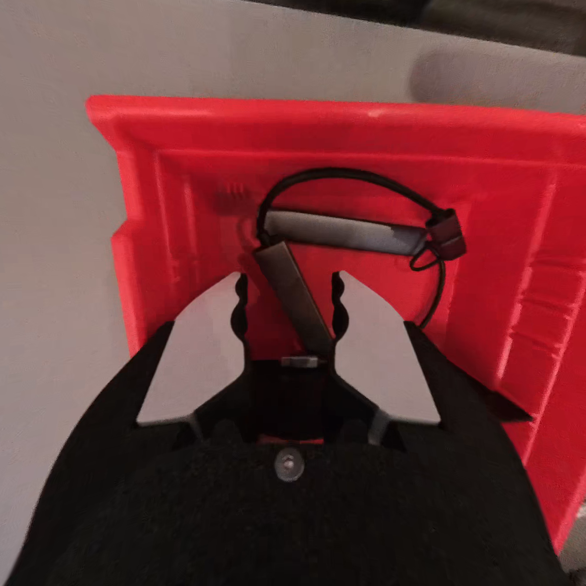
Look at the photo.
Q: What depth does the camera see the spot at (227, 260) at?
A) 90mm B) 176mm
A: B) 176mm
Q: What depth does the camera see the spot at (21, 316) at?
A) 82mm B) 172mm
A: B) 172mm
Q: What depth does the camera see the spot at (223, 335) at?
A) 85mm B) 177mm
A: A) 85mm
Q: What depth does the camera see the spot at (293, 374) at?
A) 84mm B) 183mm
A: B) 183mm
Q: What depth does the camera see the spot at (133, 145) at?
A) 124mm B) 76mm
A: B) 76mm
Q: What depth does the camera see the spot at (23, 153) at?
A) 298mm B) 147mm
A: B) 147mm
